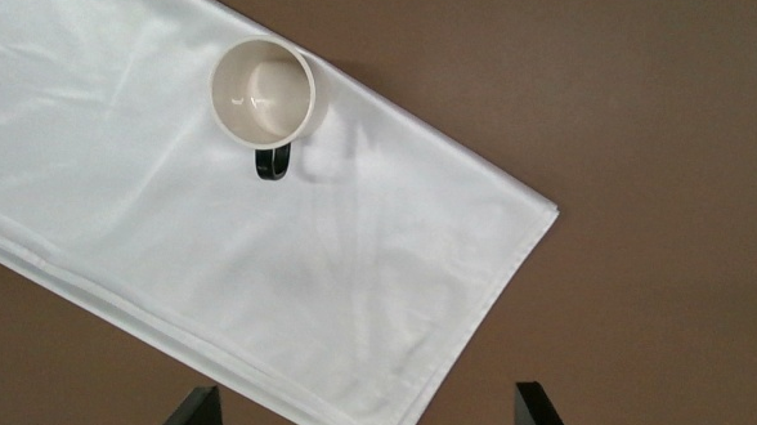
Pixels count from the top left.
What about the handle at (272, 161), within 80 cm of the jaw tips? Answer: Yes
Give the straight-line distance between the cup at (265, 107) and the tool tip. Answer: 40.4 cm
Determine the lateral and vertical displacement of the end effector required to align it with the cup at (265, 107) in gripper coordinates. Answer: Left: 12.6 cm, then up: 12.3 cm
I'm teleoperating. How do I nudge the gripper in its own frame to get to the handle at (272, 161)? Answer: Left: 11.0 cm, then up: 6.9 cm, then forward: 32.1 cm
